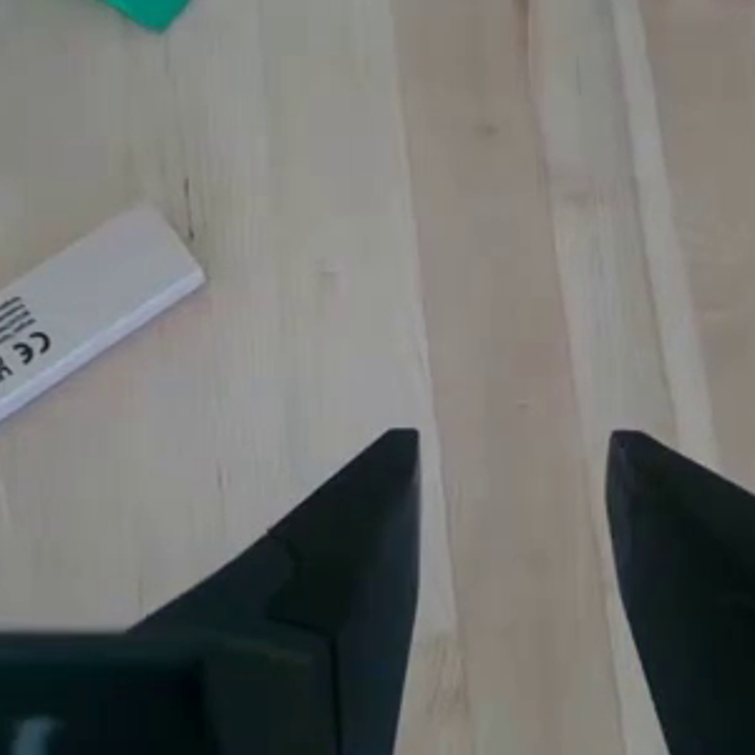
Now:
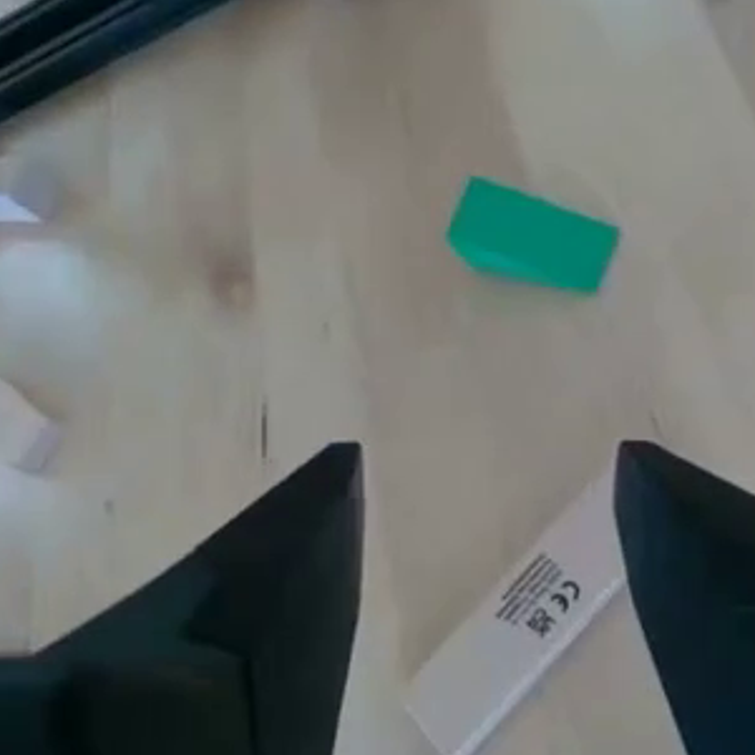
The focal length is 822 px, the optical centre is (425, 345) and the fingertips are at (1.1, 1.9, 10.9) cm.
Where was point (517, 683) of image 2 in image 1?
out of view
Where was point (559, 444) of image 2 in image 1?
[71, 186]
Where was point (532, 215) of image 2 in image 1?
out of view
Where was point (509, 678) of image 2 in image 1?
out of view
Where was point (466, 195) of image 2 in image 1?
out of view
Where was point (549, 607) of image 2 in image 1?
[9, 356]
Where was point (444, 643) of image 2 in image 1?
out of view
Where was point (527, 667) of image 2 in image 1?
out of view
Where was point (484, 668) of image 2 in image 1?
out of view
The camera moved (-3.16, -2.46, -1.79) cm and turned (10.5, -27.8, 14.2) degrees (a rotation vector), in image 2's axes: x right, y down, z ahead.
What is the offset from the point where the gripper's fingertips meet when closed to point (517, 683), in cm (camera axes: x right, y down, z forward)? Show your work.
Match in image 1: out of view, so can't triangulate
Estimated depth: about 27.5 cm
Right of the camera = (x - centre x) * depth / focal length = (517 - 425) * 27.5 / 822 = 3.1 cm
Down from the camera = (y - centre y) * depth / focal length = (683 - 345) * 27.5 / 822 = 11.3 cm
From the fingertips = (right, down, depth) - fingertips = (3.1, 11.3, 27.5) - (1.1, 1.9, 10.9) = (2.0, 9.4, 16.6) cm
Between the fingers? no
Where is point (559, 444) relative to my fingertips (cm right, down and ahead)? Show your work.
Match in image 1: (71, 186)
Lens distortion: small
With the camera's turn undone = (71, 186) rotated by (-10.5, 27.8, -14.2) degrees = (481, 382)
Parallax in x = 481 - 559 = -78 px
Pixels from centre = 481 - 425 = 56 px
Depth = (focal length * move right - pixels from centre * move ahead) / parallax = (822 * (-3.16) - 56 * (-1.79)) / (-78) = (-2597.52 - (-100.24)) / (-78) = -2497.28 / (-78) = 32.0 cm
Right of the camera = (x - centre x) * depth / focal length = (559 - 425) * 32.0 / 822 = 5.2 cm
Down from the camera = (y - centre y) * depth / focal length = (444 - 345) * 32.0 / 822 = 3.9 cm
From the fingertips = (right, down, depth) - fingertips = (5.2, 3.9, 32.0) - (1.1, 1.9, 10.9) = (4.1, 2.0, 21.1) cm
Between the fingers? no
